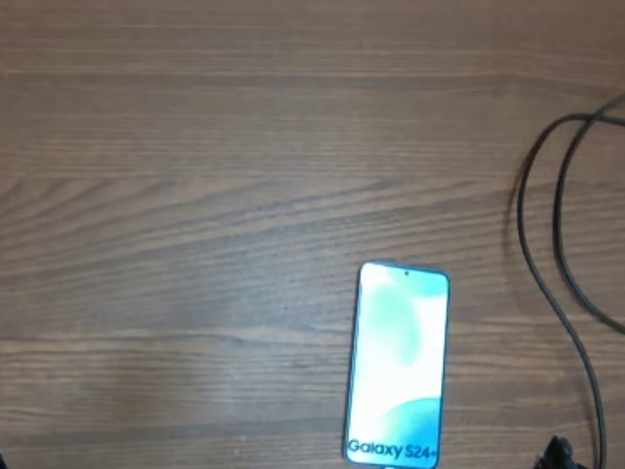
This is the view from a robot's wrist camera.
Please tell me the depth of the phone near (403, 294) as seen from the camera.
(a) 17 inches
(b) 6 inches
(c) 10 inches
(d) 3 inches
a
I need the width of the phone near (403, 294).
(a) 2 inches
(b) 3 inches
b
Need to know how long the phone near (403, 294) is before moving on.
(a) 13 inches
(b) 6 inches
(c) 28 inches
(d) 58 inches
b
